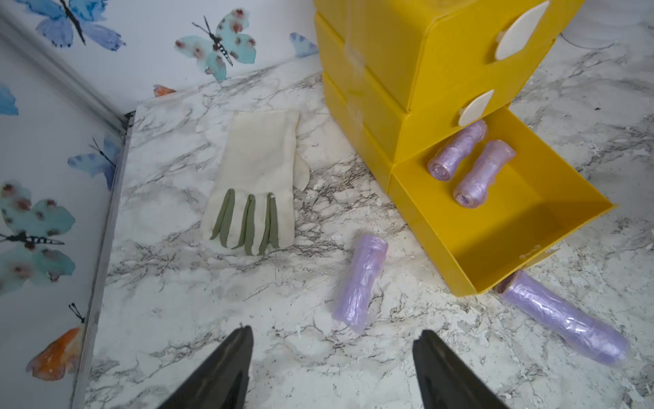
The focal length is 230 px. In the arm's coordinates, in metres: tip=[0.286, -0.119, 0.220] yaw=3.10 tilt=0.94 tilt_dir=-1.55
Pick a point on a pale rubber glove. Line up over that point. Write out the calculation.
Pale rubber glove: at (248, 217)
Spot straight below the gripper: (345, 334)
Offset right in the picture: about -0.141 m
Offset up in the picture: about 0.147 m
Picture right, in the arm's axes = (cos(yaw), sin(yaw)) = (cos(3.10), sin(3.10)) = (-0.999, 0.042)
Picture up, in the arm's axes = (-sin(yaw), cos(yaw)) = (-0.042, -0.999)
Move = offset right * picture right + offset up * picture up = -0.141 * (-0.999, 0.042) + 0.147 * (-0.042, -0.999) = (0.135, -0.153) m
Target = tip + move = (0.286, -0.119) + (0.135, -0.153) = (0.421, -0.272) m
Length of the move = sqrt(0.135^2 + (-0.153)^2) = 0.204 m
Already lined up (within 0.02 m)? 0.204 >= 0.02, so no
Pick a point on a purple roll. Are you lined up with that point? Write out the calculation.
Purple roll: at (596, 339)
Spot straight below the gripper: (345, 334)
Offset right in the picture: about 0.250 m
Offset up in the picture: about -0.005 m
Picture right, in the arm's axes = (cos(yaw), sin(yaw)) = (cos(3.10), sin(3.10)) = (-0.999, 0.042)
Picture up, in the arm's axes = (-sin(yaw), cos(yaw)) = (-0.042, -0.999)
Move = offset right * picture right + offset up * picture up = 0.250 * (-0.999, 0.042) + (-0.005) * (-0.042, -0.999) = (-0.250, 0.015) m
Target = tip + move = (0.286, -0.119) + (-0.250, 0.015) = (0.036, -0.104) m
Length of the move = sqrt((-0.250)^2 + 0.015^2) = 0.250 m
Lined up (within 0.02 m)? 0.250 >= 0.02, so no
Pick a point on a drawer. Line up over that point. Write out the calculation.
Drawer: at (478, 243)
Spot straight below the gripper: (345, 334)
Offset right in the picture: about 0.178 m
Offset up in the picture: about 0.100 m
Picture right, in the arm's axes = (cos(yaw), sin(yaw)) = (cos(3.10), sin(3.10)) = (-0.999, 0.042)
Picture up, in the arm's axes = (-sin(yaw), cos(yaw)) = (-0.042, -0.999)
Move = offset right * picture right + offset up * picture up = 0.178 * (-0.999, 0.042) + 0.100 * (-0.042, -0.999) = (-0.182, -0.092) m
Target = tip + move = (0.286, -0.119) + (-0.182, -0.092) = (0.104, -0.211) m
Length of the move = sqrt((-0.182)^2 + (-0.092)^2) = 0.204 m
Already lined up (within 0.02 m)? 0.204 >= 0.02, so no
